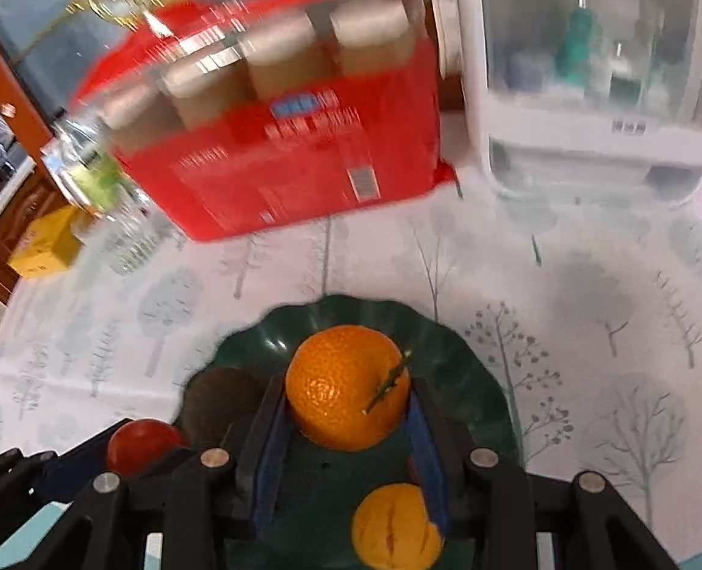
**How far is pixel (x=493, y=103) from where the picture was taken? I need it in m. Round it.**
Approximately 0.24 m

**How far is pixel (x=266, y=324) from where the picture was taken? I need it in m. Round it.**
Approximately 0.28 m

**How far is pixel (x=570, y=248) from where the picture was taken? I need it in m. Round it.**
Approximately 0.28 m

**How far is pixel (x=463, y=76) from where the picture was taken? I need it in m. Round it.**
Approximately 0.29 m

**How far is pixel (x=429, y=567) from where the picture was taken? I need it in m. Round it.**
Approximately 0.15 m

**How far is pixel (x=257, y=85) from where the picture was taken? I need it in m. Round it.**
Approximately 0.24 m

